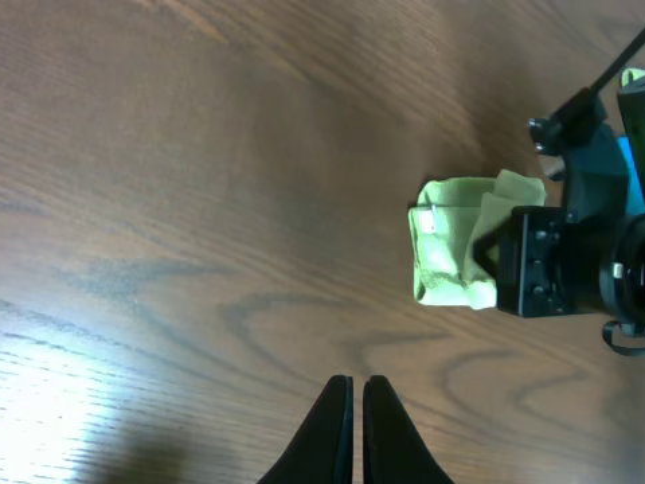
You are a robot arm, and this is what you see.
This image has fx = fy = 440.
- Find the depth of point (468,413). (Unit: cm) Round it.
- 43cm.
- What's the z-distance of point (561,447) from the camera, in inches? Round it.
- 18in.
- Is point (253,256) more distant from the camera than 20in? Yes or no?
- No.
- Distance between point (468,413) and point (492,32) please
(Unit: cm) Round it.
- 41cm.
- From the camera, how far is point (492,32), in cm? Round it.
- 46cm.
